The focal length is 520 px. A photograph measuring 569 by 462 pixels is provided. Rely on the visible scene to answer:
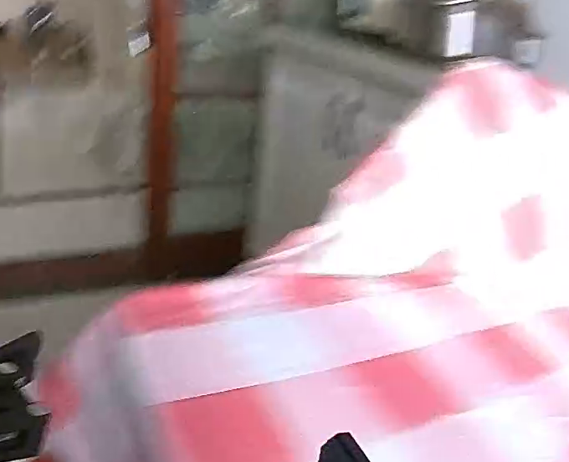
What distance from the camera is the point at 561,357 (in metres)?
0.356

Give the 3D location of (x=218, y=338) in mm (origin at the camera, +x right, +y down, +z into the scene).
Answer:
(-38, 63, 295)

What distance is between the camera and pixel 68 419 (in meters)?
0.277

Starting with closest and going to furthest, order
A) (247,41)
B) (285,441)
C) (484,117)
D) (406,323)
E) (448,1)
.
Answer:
(285,441) → (406,323) → (484,117) → (448,1) → (247,41)

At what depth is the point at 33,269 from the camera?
1570 millimetres

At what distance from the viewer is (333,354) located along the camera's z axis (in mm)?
304

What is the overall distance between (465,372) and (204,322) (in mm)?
172

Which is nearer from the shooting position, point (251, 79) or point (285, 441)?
point (285, 441)

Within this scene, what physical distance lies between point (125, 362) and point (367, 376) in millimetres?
139

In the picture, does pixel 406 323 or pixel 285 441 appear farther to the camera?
pixel 406 323

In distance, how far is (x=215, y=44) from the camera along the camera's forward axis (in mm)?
1502

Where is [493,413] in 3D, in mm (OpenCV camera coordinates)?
(133, 102, 283)

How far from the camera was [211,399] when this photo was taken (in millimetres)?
250

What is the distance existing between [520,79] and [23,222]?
1.884 m

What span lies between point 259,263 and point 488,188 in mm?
205

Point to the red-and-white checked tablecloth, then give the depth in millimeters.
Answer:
[510, 421], 280 millimeters

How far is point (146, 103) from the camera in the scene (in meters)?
1.475

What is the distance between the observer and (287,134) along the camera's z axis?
4.419 ft
